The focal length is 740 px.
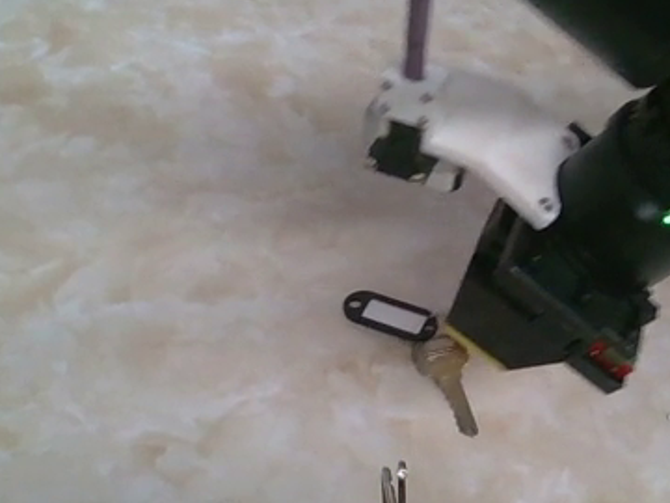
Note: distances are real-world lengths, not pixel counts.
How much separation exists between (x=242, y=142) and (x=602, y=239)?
0.814 ft

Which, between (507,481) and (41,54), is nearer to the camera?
(507,481)

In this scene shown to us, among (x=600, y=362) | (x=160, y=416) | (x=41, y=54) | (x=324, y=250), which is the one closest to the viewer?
(x=600, y=362)

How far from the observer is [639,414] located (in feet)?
1.168

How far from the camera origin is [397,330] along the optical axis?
1.166ft

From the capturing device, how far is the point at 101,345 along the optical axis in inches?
12.99

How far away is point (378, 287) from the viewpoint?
382 mm

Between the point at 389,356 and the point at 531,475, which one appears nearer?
the point at 531,475

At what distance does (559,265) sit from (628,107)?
57 millimetres

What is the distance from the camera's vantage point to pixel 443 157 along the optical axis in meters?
0.256

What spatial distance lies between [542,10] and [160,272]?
22.9cm

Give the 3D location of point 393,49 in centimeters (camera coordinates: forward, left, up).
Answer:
(53.3, -4.3, 14.5)

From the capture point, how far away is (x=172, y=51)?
481 millimetres

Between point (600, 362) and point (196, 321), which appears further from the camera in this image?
point (196, 321)

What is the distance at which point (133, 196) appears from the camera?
0.393m

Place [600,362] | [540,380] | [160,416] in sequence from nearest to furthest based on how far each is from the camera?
[600,362] < [160,416] < [540,380]

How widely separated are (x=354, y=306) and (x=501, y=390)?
0.084 meters

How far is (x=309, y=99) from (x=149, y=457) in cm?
25.9

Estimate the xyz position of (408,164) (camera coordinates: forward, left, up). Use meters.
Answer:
(0.266, -0.027, 0.031)

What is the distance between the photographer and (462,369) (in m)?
0.352

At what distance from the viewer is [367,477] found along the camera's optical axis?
0.309 metres

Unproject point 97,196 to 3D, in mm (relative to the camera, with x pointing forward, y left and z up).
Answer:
(388, 121, 28)

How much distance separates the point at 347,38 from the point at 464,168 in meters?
0.294
